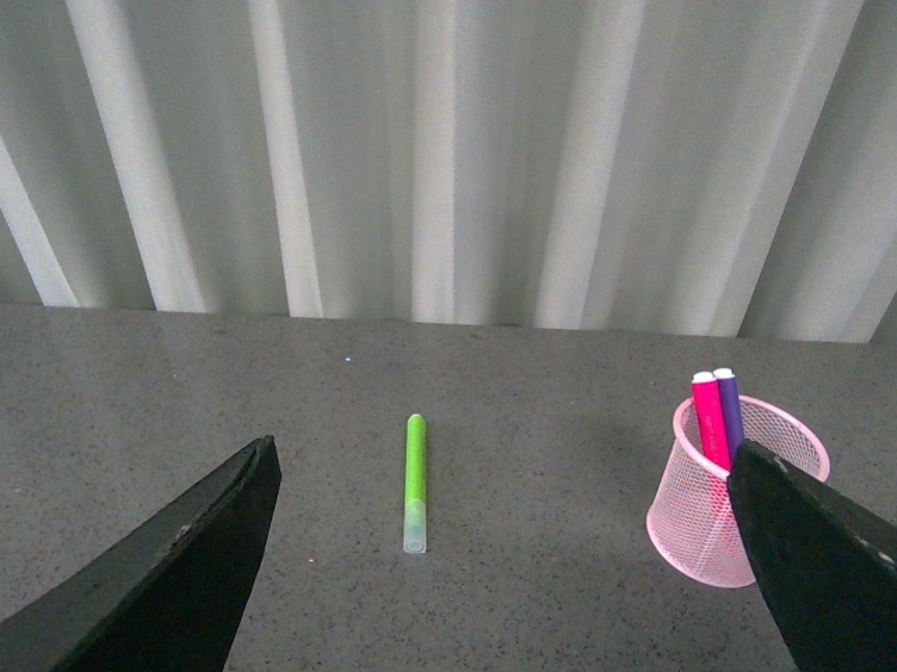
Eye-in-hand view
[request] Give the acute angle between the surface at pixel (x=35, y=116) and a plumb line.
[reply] About 3 degrees
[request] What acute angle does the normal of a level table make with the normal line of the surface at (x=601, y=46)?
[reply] About 88 degrees
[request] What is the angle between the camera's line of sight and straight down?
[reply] About 59 degrees
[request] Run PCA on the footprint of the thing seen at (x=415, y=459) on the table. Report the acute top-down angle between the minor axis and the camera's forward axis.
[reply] About 88 degrees
